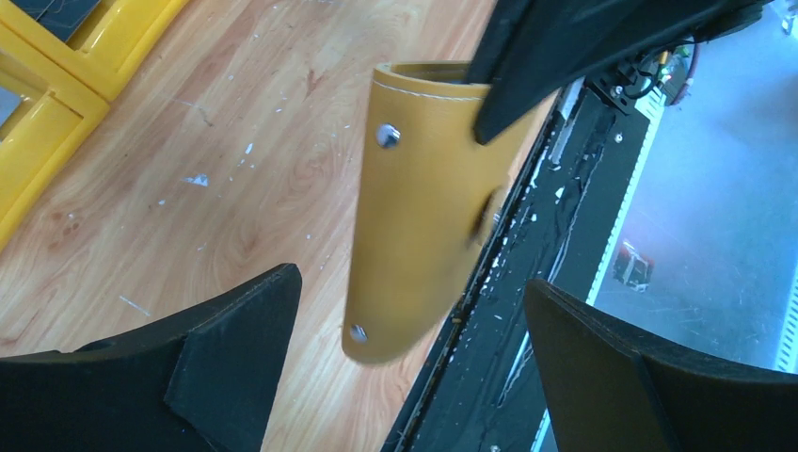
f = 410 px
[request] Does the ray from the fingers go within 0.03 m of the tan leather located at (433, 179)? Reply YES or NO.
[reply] NO
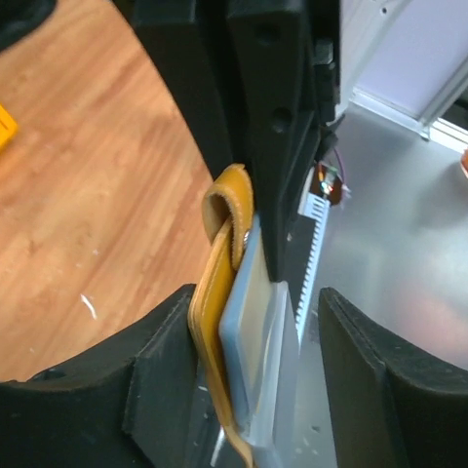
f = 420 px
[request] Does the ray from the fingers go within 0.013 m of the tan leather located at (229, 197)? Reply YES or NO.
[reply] NO
